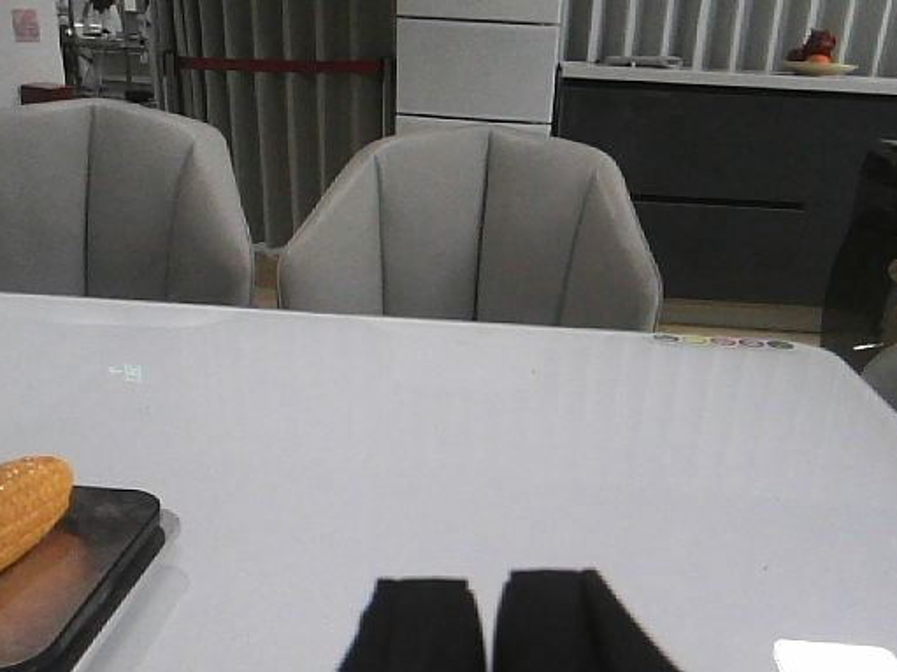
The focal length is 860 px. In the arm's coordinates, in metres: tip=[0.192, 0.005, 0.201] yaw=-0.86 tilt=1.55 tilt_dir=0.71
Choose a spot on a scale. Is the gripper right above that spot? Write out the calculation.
Scale: at (0, 657)
Spot straight below the gripper: (491, 637)
Offset right in the picture ≈ -0.184 m
Offset up in the picture ≈ 0.179 m, after correcting for the viewing angle (in raw pixels, the point is below the landing spot)
Picture right, in the arm's axes = (cos(yaw), sin(yaw)) = (cos(-0.86), sin(-0.86)) = (0.652, -0.758)
Picture up, in the arm's axes = (-sin(yaw), cos(yaw)) = (0.758, 0.652)
Move = offset right × picture right + offset up × picture up = -0.184 × (0.652, -0.758) + 0.179 × (0.758, 0.652) = (0.016, 0.256) m
Goal = tip + move = (0.192, 0.005) + (0.016, 0.256) = (0.208, 0.261) m
Distance to move = √(0.016² + 0.256²) = 0.256 m
Lined up (within 0.02 m)? 0.256 ≥ 0.02, so no
